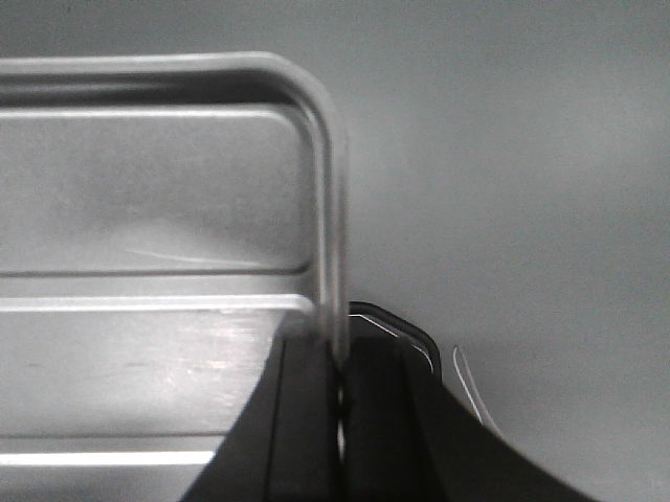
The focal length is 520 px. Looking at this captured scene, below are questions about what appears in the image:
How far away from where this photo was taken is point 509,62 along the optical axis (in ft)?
3.138

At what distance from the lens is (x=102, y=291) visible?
13.5 centimetres

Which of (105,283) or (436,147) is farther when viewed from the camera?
(436,147)

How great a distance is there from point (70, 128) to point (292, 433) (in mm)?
91

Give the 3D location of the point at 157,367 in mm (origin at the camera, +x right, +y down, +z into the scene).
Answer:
(-48, 37, 142)

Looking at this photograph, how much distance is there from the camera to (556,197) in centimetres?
96.8

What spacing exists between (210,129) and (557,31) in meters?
0.993

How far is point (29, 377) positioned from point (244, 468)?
101 millimetres

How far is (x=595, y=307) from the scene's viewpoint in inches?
38.81

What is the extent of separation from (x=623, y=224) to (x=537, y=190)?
17.6 centimetres

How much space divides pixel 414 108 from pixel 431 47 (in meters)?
0.116

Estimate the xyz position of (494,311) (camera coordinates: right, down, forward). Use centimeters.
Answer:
(30.6, 14.8, 99.2)

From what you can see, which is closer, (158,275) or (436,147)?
(158,275)

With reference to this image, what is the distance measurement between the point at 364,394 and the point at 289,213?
0.051 m

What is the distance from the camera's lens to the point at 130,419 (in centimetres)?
14.7

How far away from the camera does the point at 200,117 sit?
0.121 m

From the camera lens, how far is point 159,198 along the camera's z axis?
0.415ft

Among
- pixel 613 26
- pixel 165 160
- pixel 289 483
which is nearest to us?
pixel 289 483

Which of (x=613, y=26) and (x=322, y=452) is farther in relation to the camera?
(x=613, y=26)

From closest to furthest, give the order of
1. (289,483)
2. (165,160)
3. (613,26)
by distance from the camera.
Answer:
(289,483), (165,160), (613,26)

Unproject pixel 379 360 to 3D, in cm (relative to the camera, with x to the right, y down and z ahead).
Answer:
(0.9, 2.5, 10.2)

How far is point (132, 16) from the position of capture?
0.998m

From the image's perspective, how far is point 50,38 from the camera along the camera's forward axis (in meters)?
1.002
